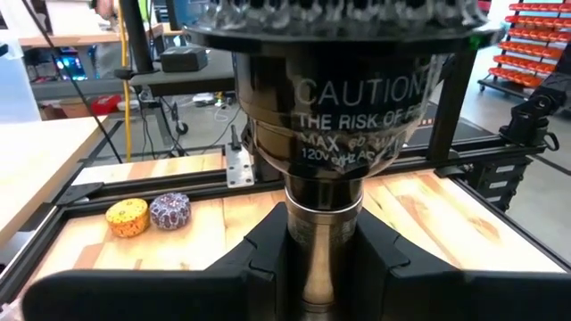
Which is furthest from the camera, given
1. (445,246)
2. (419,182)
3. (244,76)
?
(419,182)

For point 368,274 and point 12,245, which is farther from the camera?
point 12,245

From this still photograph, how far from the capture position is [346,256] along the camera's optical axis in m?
0.08

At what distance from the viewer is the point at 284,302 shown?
7.2 cm

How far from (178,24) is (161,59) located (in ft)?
0.26

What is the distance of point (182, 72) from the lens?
56.9 centimetres

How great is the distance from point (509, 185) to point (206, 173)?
53.1 cm

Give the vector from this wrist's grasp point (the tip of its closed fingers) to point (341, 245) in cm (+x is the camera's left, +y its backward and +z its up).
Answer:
(-0.4, 3.2, -0.3)

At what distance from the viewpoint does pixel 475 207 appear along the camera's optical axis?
0.41 metres

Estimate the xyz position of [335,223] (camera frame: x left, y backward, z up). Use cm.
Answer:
(-1.2, -7.4, -1.6)

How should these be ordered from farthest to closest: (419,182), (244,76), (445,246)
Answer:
(419,182) > (445,246) > (244,76)

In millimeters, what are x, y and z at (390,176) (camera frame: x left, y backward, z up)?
(-166, -468, -23)

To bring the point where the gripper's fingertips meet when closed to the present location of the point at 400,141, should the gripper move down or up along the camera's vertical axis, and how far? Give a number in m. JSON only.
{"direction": "up", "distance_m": 0.024}

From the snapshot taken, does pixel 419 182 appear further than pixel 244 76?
Yes

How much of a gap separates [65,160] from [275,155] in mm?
535

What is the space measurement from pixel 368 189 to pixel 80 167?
0.49 m

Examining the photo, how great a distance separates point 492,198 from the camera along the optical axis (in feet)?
1.69

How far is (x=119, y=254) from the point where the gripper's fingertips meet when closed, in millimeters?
329

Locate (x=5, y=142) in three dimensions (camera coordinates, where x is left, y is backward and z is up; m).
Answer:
(0.505, -0.510, 0.036)

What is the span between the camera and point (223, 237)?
367 millimetres

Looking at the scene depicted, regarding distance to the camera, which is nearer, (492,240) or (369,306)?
(369,306)

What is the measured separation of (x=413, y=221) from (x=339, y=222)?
0.36m

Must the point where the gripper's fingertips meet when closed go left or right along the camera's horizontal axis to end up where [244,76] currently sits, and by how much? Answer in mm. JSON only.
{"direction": "left", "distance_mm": 20}

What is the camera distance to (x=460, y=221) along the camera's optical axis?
0.39 metres

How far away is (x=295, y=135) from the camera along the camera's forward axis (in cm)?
6.1

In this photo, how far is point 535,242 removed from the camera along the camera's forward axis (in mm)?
357

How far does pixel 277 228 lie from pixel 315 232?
0.035 feet
